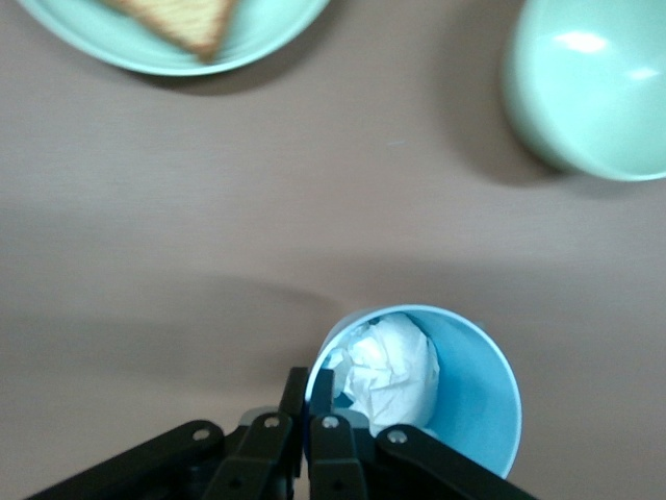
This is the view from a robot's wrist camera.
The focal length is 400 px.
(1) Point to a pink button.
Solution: No pink button in view, so I can't say.
